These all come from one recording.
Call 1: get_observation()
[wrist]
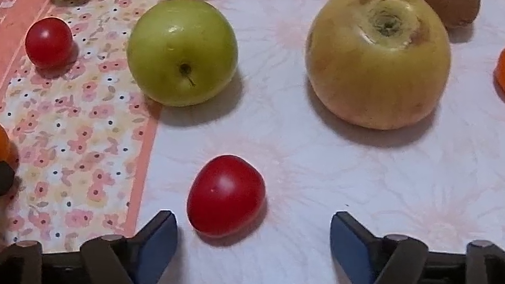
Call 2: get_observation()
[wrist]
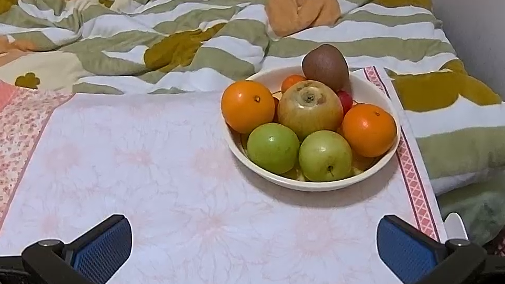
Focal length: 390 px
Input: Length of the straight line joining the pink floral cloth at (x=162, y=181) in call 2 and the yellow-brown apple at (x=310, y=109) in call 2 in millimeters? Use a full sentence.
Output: The Euclidean distance from the pink floral cloth at (x=162, y=181) in call 2 to the yellow-brown apple at (x=310, y=109) in call 2 measures 175 mm.
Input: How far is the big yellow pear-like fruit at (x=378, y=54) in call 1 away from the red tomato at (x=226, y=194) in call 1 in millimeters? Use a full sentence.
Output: distance from the big yellow pear-like fruit at (x=378, y=54) in call 1 to the red tomato at (x=226, y=194) in call 1 is roughly 84 mm
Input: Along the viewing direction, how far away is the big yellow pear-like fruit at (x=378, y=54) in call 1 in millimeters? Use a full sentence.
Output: The range from the camera to the big yellow pear-like fruit at (x=378, y=54) in call 1 is 154 mm.
